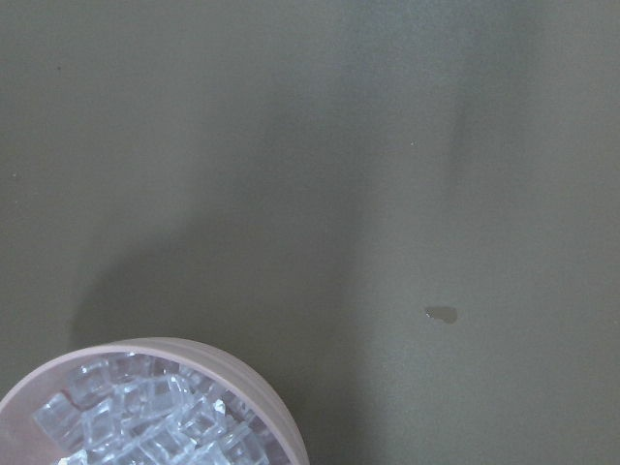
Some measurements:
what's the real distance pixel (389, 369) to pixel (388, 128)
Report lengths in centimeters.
16.8 cm
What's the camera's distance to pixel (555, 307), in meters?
0.298 m
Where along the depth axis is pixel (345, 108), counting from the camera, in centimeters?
30.5 cm
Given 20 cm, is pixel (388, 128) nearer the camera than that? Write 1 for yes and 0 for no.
0
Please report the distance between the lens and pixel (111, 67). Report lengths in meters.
0.324 m
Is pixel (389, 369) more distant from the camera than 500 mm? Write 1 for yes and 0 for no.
0
